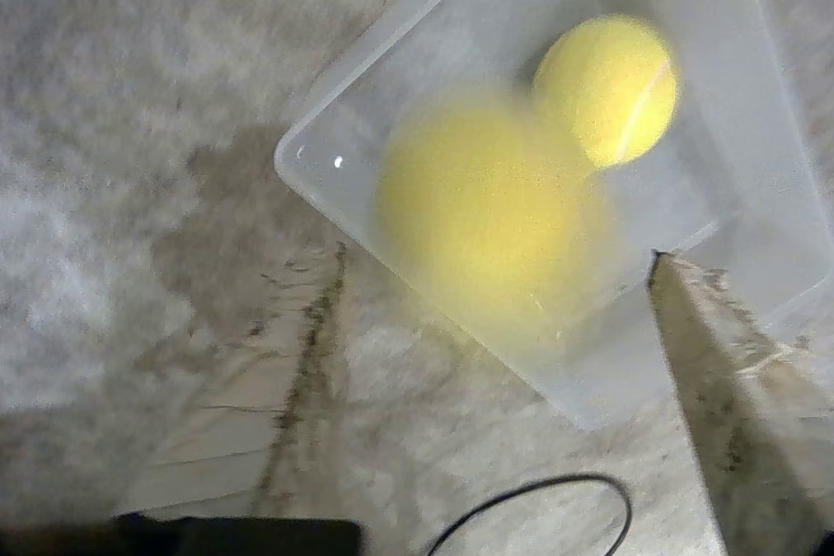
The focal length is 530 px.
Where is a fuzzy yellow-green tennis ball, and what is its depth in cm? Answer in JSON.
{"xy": [606, 77], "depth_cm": 22.6}
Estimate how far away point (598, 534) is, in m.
0.609
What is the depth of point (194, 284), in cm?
30.9
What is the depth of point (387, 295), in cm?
34.4
